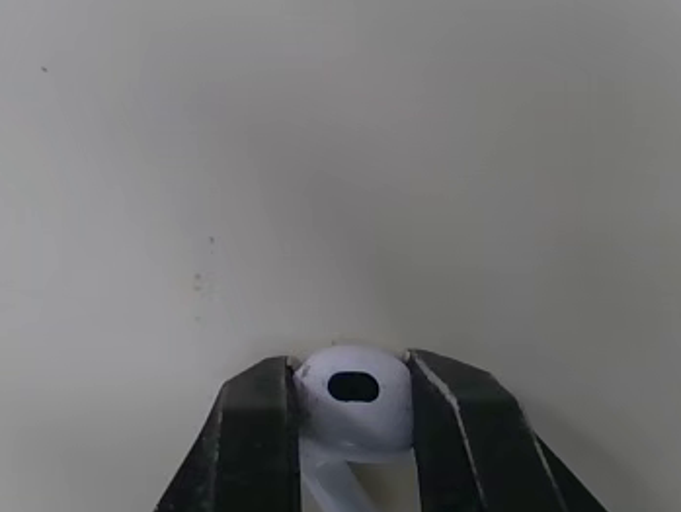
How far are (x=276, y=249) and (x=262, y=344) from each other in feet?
0.045

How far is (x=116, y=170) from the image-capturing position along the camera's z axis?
107 millimetres

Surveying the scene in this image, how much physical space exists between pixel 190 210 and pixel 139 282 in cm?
1.3

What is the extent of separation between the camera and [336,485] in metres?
0.099

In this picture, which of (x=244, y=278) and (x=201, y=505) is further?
(x=244, y=278)

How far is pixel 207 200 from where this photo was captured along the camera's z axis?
10.7 cm

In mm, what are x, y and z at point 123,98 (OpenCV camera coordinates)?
(-30, -22, 106)

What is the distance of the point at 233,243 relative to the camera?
10.7 cm

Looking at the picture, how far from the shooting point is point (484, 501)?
67mm

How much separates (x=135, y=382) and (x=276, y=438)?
1.66 inches

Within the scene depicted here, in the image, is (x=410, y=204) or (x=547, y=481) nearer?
(x=547, y=481)

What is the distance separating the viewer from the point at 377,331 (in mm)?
108

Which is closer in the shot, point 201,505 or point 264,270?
point 201,505

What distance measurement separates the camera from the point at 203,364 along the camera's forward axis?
0.109m

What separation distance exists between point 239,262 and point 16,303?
3.4 cm

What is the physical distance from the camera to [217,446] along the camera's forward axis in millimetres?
74

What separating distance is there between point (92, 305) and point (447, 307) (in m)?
0.051

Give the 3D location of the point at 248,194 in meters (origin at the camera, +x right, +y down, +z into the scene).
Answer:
(-0.013, -0.009, 0.107)

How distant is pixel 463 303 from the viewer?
107 mm

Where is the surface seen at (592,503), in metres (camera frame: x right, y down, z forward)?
(0.023, 0.022, 0.069)

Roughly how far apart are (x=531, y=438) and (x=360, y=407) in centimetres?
2.5
